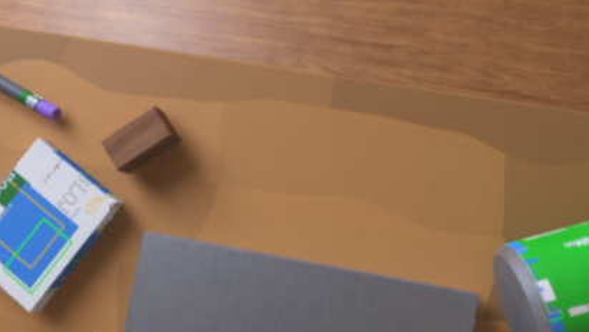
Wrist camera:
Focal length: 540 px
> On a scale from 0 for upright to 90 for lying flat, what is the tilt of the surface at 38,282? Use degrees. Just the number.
90
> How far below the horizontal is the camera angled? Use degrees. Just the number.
81
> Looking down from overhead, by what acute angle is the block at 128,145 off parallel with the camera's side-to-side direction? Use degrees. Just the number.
33
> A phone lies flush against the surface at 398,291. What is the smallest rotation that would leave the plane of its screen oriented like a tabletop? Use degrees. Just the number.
0
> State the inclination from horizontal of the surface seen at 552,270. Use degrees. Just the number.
33
